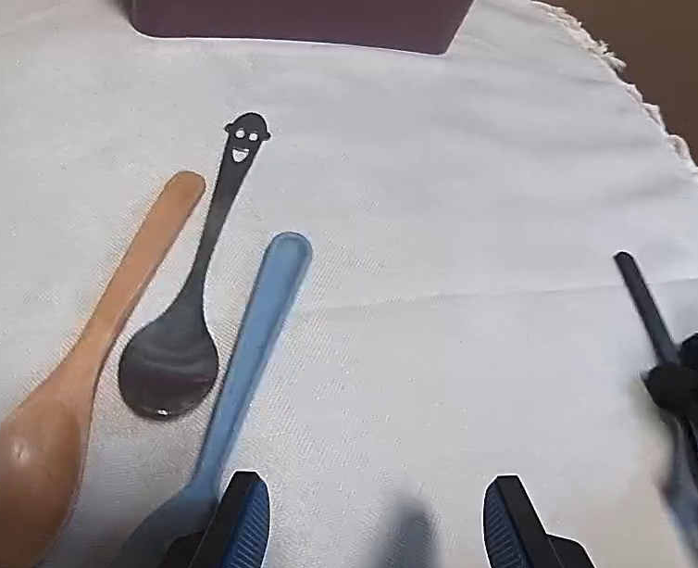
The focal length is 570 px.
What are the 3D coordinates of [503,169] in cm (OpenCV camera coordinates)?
(7.1, -5.4, 25.5)

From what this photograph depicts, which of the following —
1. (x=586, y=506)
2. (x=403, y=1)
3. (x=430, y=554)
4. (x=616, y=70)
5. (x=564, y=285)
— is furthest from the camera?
(x=616, y=70)

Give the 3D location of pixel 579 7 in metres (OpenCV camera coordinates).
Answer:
(0.209, -0.262, 0.456)

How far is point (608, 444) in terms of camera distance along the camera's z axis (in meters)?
0.179

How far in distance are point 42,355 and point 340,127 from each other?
0.153m

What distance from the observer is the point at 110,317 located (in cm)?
15.3

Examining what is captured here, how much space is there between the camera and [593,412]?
0.186 metres

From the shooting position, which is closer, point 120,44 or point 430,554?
point 430,554

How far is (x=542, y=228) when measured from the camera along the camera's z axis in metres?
0.237

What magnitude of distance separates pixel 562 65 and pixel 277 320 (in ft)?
0.961

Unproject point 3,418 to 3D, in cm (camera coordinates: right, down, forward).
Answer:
(-9.4, 3.4, 13.1)

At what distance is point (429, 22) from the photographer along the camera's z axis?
28.4cm

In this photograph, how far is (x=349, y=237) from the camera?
20.2 centimetres

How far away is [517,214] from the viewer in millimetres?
237

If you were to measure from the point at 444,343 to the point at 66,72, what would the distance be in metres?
0.197

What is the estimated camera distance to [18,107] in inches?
7.83

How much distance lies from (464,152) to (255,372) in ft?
0.491

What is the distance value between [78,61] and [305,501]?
0.212 m

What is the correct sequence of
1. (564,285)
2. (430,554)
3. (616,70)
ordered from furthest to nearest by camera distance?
(616,70) → (564,285) → (430,554)

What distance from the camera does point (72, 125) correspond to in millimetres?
200

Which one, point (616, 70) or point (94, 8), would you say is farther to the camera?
point (616, 70)

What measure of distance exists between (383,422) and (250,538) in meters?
0.068

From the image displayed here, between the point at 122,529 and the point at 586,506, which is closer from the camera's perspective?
the point at 122,529
